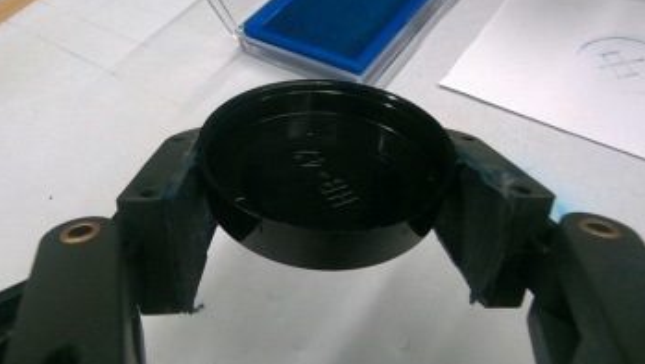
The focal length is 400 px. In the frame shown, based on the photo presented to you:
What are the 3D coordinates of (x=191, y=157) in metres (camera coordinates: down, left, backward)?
(-0.005, 0.026, -0.078)

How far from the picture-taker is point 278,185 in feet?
0.28

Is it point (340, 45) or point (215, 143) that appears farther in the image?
point (340, 45)

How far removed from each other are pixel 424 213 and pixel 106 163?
190 mm

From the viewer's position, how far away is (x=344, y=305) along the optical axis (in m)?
0.15

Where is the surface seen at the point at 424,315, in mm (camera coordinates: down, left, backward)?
(48, -36, -145)

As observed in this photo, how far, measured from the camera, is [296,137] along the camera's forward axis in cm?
9.4

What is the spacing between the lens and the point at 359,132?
0.309 ft

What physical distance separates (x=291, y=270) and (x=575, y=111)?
0.15 m

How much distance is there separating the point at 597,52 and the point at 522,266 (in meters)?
0.19

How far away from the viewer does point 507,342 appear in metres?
0.14

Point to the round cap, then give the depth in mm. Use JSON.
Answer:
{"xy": [326, 172], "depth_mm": 88}

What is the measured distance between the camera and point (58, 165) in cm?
21.0

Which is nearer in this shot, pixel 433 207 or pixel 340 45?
pixel 433 207

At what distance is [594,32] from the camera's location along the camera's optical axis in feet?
0.70

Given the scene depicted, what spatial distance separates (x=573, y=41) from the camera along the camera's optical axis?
8.40 inches

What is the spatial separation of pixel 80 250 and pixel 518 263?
0.07 m

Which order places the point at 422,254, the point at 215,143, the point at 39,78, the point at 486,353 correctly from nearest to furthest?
1. the point at 215,143
2. the point at 486,353
3. the point at 422,254
4. the point at 39,78
